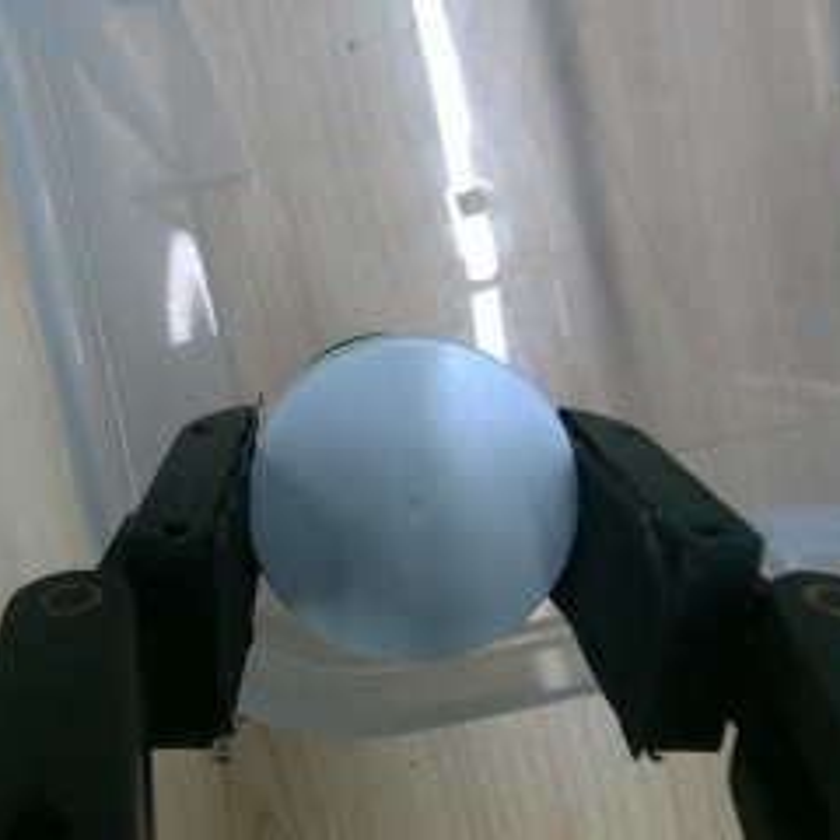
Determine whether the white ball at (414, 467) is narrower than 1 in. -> no
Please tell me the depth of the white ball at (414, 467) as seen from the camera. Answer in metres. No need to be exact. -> 0.09 m
